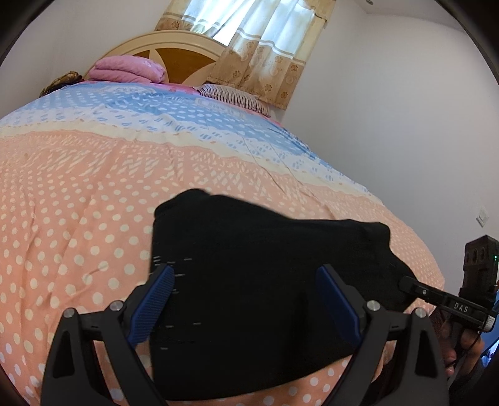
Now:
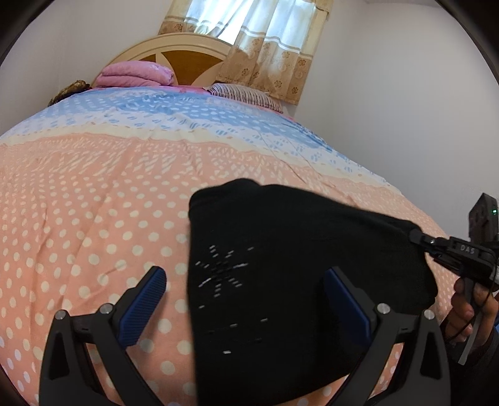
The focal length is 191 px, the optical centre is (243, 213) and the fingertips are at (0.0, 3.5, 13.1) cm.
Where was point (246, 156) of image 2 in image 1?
[227, 163]
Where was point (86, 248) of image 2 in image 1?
[72, 248]
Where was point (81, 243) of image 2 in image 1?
[68, 244]
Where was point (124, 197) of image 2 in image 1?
[107, 200]
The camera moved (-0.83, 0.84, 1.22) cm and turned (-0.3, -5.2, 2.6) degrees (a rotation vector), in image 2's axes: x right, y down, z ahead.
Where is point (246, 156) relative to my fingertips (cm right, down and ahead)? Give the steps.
Same point in image 1: (227, 163)
Lens distortion: small
Corrected for the turn = (227, 163) rotated by (0.3, 5.2, -2.6) degrees = (242, 163)
Parallax in y = 163 - 156 = 7 px, too small to triangulate
Depth by eye ≈ 35.9 cm
Right of the camera ≈ 0.4 cm
Down from the camera ≈ -10.9 cm
From the fingertips = (right, down, depth) - fingertips = (0.4, -10.9, 35.9) - (0.0, 3.5, 13.1) = (0.4, -14.4, 22.8) cm
If I closed now, would that point be between the fingertips? no
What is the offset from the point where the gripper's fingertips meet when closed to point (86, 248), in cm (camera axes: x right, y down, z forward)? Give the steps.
Same point in image 1: (72, 248)
Lens distortion: too large to triangulate
Depth by eye ≈ 12.2 cm
Right of the camera ≈ -13.7 cm
Down from the camera ≈ 3.1 cm
From the fingertips = (right, down, depth) - fingertips = (-13.7, 3.1, 12.2) - (0.0, 3.5, 13.1) = (-13.7, -0.4, -0.9) cm
If I closed now, would that point be between the fingertips? no
